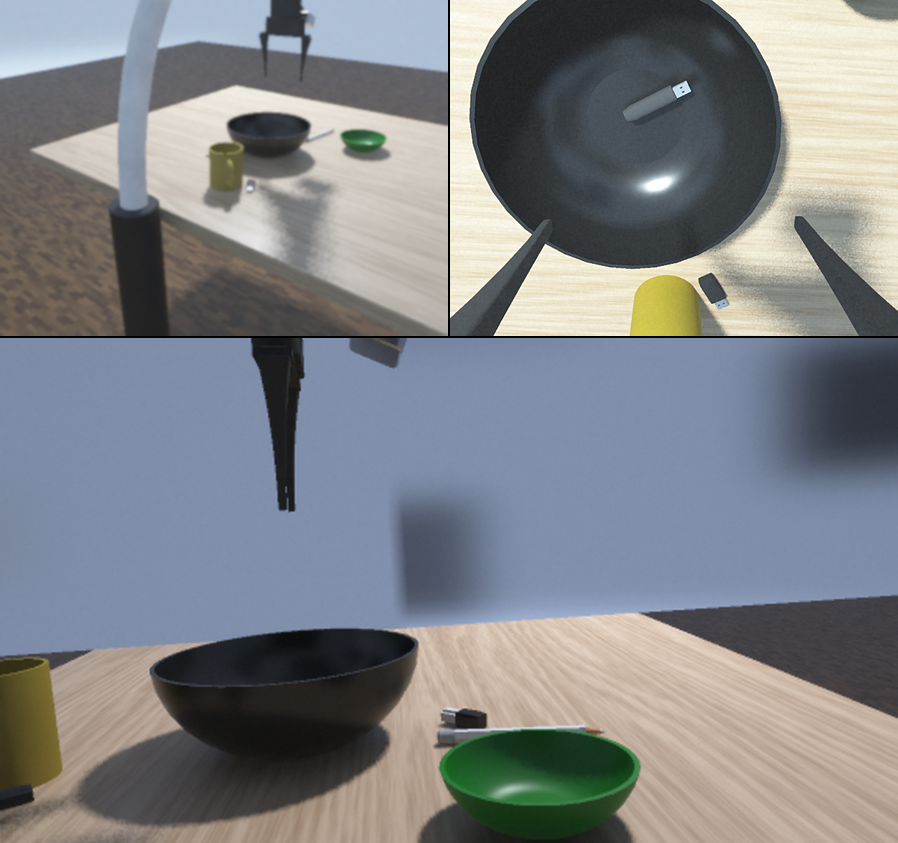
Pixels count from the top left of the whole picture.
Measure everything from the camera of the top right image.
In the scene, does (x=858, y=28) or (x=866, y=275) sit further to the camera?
(x=866, y=275)

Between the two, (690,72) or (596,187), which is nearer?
(690,72)

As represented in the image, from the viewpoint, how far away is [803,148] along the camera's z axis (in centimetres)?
29.6

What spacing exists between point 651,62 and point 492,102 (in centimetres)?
11.3

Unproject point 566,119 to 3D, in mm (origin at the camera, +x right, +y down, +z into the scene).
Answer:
(-85, -39, 276)

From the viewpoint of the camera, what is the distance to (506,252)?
13.19 inches

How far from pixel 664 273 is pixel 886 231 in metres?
0.22

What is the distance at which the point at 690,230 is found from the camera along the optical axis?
0.27 metres

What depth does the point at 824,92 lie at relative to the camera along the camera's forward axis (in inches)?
10.94

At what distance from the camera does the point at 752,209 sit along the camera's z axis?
0.789 feet

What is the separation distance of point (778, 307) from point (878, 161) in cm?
17.8

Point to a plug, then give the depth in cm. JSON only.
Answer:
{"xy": [655, 101], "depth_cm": 26.1}

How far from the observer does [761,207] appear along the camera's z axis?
1.046ft

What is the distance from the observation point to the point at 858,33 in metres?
0.26

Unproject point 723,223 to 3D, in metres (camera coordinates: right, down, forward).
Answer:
(0.036, 0.041, 0.257)

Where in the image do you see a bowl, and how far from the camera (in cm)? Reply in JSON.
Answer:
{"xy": [610, 162], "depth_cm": 29.4}

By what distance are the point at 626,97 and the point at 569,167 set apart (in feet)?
0.24

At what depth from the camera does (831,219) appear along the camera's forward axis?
325 mm

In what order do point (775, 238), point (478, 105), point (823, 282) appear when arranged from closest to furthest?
point (478, 105)
point (775, 238)
point (823, 282)
